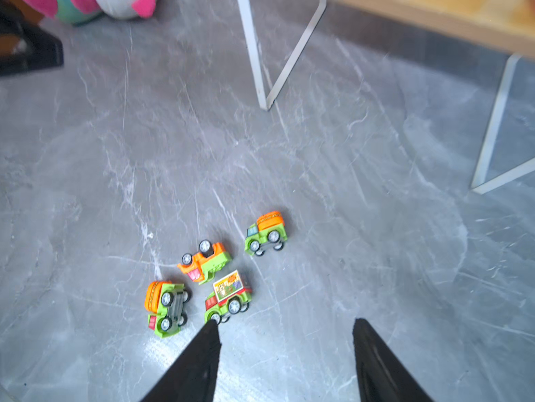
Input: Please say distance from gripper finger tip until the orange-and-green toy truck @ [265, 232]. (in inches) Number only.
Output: 6.3
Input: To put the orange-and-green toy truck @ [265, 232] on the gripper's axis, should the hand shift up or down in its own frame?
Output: down
